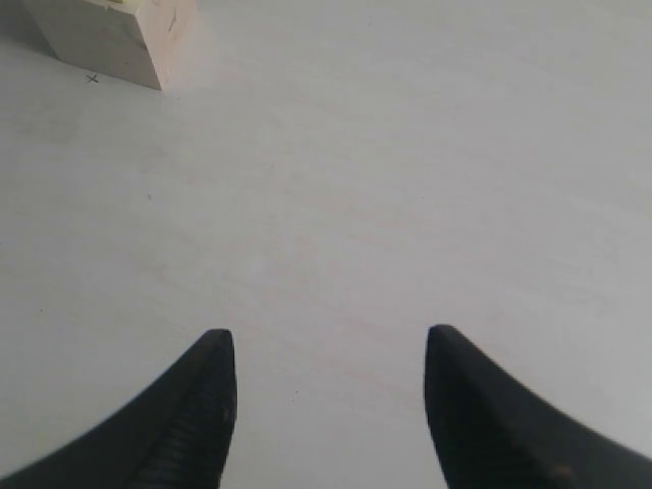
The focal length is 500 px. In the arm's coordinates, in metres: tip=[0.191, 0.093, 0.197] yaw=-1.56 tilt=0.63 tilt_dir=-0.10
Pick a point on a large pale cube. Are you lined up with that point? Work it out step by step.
Large pale cube: at (125, 40)
Spot straight below the gripper: (291, 363)
Error right in the image ≈ -0.117 m
Error up in the image ≈ 0.202 m
Image right, in the arm's axes = (cos(yaw), sin(yaw)) = (cos(-1.56), sin(-1.56)) = (0.011, -1.000)
Image up, in the arm's axes = (-sin(yaw), cos(yaw)) = (1.000, 0.011)
Move = error right × image right + error up × image up = -0.117 × (0.011, -1.000) + 0.202 × (1.000, 0.011) = (0.201, 0.119) m
Target = tip + move = (0.191, 0.093) + (0.201, 0.119) = (0.392, 0.212) m
Distance to move = √(0.201² + 0.119²) = 0.234 m
Lined up (within 0.02 m)? 0.234 ≥ 0.02, so no
